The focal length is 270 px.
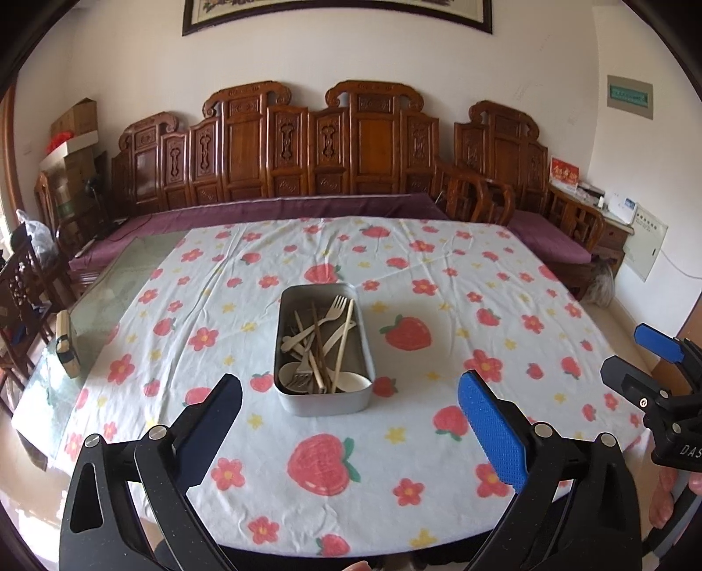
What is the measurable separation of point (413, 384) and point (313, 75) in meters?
1.525

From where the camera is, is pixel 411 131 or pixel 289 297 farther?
pixel 411 131

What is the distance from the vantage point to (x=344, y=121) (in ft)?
3.911

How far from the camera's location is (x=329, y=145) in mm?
1252

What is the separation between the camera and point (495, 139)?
1.217m

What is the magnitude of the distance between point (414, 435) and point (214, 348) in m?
0.332

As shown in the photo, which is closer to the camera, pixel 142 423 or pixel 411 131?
pixel 142 423

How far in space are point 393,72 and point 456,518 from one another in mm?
1714

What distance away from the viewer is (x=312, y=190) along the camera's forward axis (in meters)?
1.353

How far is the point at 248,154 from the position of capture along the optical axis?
1242mm

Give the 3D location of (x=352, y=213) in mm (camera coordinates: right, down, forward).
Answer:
(8, -368, 1127)

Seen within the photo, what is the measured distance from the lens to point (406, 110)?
1.163 meters

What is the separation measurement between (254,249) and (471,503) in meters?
0.684

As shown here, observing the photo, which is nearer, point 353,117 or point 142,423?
point 142,423

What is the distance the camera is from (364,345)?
0.366m

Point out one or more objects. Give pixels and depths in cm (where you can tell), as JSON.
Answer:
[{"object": "flowered tablecloth", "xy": [438, 307], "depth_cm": 49.3}, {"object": "small block", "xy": [66, 346]}, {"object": "grey metal box", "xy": [285, 346], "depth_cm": 37.5}]

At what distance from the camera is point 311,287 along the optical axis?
451 millimetres

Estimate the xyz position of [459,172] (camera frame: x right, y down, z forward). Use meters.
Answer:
(0.485, -0.562, 1.038)
